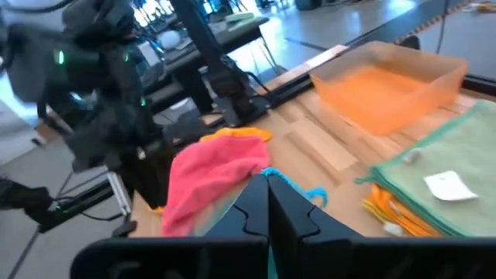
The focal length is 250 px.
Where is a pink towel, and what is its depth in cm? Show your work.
Pixel: (215, 162)
Endpoints: (162, 212), (251, 136)
Span in pixels = √((251 - 162)² + (212 - 136)²) = 117 px
True span ≈ 23.6 cm
Depth = focal length · true span / span in pixels = 250 · 23.6 / 117 = 50.4 cm
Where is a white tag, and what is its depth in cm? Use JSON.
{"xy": [448, 189], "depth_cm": 29.7}
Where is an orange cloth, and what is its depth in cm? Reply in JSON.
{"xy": [384, 206], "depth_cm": 32.9}
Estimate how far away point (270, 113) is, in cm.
68.0
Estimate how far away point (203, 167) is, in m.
0.54
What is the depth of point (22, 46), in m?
0.24
